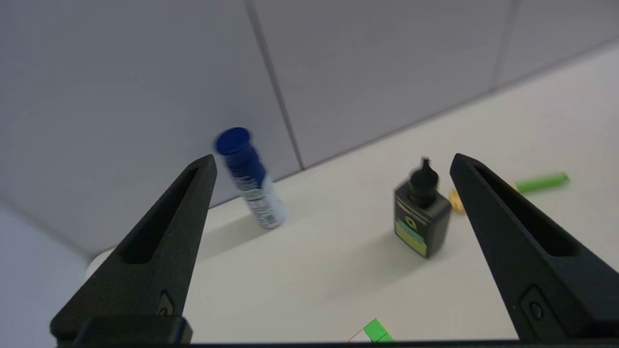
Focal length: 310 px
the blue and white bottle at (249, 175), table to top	18.2 centimeters.
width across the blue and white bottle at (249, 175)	4.5 centimeters.
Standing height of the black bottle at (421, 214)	14.4 centimeters.
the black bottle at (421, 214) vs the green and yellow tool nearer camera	The black bottle.
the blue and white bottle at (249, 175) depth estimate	40.9 centimeters.
